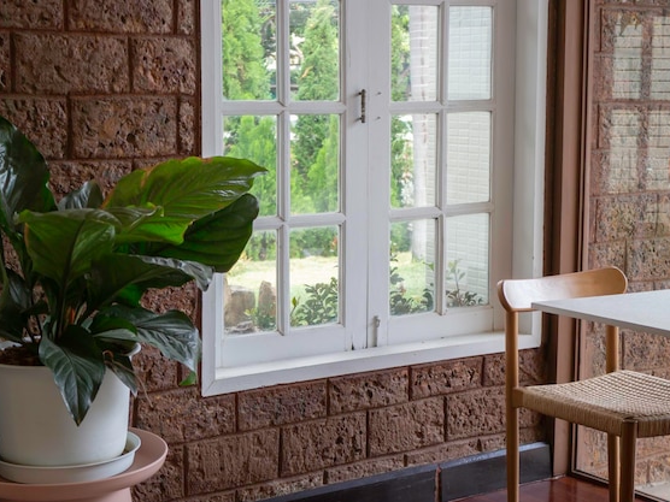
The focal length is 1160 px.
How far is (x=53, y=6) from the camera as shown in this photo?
2902 millimetres

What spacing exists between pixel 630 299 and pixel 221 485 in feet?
4.15

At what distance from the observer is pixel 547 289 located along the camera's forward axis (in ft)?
10.9

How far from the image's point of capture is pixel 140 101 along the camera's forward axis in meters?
3.06

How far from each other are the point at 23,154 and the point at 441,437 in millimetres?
1821

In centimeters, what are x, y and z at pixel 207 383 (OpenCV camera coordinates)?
(-36, 37, 325)

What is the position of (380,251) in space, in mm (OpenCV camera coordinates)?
(143, 0, 3667)

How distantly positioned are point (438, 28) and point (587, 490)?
63.9 inches

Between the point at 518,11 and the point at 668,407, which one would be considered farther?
the point at 518,11

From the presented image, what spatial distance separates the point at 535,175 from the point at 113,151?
150 centimetres

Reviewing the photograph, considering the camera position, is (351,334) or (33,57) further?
(351,334)

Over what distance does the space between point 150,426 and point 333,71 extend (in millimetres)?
1198

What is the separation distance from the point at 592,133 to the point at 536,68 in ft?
0.96

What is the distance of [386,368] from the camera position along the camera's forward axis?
11.8 feet

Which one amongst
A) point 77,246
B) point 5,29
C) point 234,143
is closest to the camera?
point 77,246

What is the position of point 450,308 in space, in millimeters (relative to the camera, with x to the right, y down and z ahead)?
(386, 194, 3878)

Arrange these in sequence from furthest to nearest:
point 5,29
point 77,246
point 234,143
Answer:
point 234,143 > point 5,29 > point 77,246

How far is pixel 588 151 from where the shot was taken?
3854 millimetres

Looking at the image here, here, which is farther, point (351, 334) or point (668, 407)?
point (351, 334)

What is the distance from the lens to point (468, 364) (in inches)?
149

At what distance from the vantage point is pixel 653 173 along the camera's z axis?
3.94 m

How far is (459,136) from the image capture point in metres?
3.84

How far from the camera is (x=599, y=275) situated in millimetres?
3408
